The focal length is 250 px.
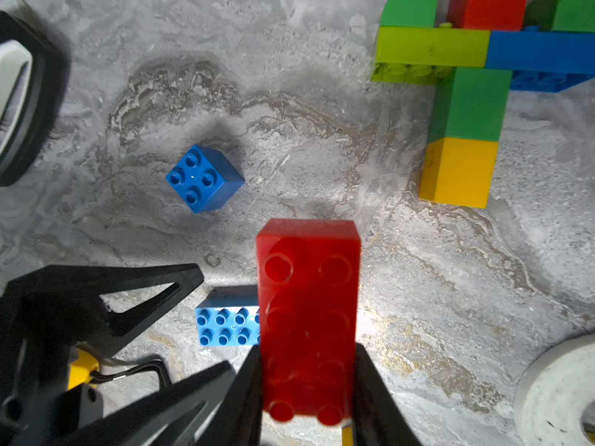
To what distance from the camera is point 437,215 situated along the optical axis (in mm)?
188

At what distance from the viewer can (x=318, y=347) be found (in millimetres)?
81

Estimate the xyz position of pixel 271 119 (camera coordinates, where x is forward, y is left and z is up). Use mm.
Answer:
(198, 20, 77)

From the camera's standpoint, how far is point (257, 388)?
8.4 cm

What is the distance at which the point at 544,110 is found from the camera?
0.167 meters

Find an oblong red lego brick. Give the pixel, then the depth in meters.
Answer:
(308, 309), 0.079 meters

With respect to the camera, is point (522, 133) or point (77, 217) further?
point (77, 217)

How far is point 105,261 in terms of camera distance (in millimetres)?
240

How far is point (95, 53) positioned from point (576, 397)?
0.454m

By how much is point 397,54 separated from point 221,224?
0.173m

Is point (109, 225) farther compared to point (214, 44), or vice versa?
point (109, 225)

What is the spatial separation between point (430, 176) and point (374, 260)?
0.238ft

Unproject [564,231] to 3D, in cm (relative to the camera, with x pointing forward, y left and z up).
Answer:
(17.5, -19.7, -0.6)

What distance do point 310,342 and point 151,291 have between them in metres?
0.209

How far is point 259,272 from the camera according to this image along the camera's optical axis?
0.079m

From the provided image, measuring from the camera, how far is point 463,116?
0.148 meters

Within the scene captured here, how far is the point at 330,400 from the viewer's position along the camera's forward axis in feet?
0.275

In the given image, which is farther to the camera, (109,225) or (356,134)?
(109,225)
